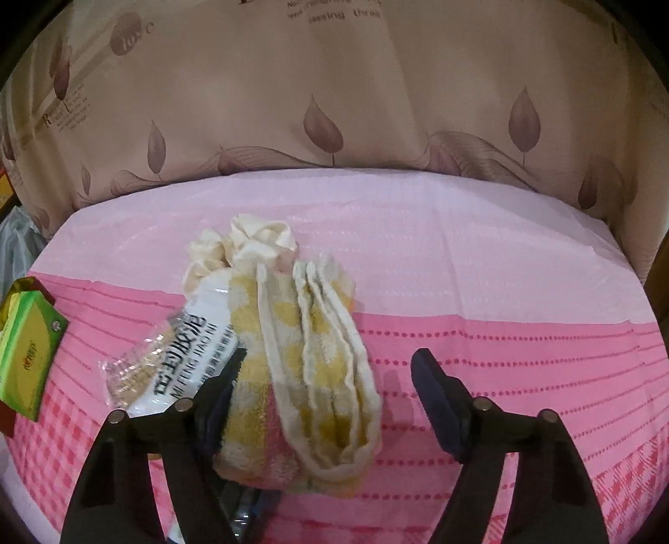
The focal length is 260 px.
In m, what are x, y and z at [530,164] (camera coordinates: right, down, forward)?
(0.270, -0.162, 0.248)

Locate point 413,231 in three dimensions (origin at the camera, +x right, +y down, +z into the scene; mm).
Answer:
(72, -47, 223)

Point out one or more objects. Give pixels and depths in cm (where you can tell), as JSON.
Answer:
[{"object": "folded yellow-and-cream towel", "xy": [310, 377], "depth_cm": 9.5}, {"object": "printed plastic packet", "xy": [184, 356]}, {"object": "cream knotted cloth", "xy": [251, 243], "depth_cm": 18.2}]

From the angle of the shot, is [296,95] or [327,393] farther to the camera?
[296,95]

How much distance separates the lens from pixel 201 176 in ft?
1.133

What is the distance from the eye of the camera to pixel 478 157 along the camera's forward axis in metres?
0.261

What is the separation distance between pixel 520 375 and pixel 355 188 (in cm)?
24.1

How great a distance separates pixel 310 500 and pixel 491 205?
1.037ft

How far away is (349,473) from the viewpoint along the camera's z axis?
7.2 centimetres

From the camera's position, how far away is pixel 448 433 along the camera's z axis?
6.8 cm

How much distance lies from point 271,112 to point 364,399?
1.043 ft

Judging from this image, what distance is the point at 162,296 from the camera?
192 millimetres

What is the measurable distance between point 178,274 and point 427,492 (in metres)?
0.252

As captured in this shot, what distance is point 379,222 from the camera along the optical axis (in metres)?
0.233

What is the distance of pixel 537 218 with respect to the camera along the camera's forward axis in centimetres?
23.2

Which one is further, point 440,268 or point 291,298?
point 440,268

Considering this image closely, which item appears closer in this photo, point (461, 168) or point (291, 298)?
point (291, 298)

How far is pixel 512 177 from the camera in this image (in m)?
0.270
